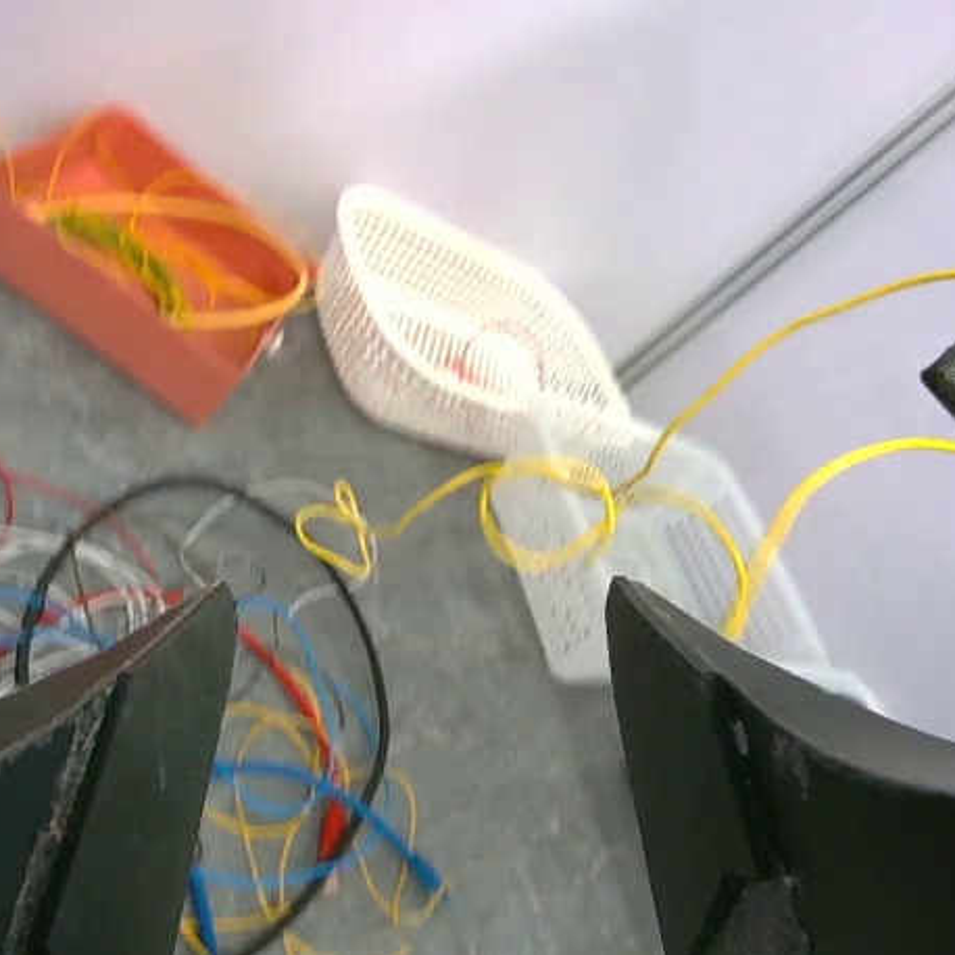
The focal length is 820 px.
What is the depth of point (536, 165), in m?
0.784
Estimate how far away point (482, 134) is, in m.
0.738
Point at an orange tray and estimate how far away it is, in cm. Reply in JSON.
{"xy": [192, 370], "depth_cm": 53.0}
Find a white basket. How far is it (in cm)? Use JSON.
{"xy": [451, 338], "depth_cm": 88.3}
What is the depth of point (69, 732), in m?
0.082
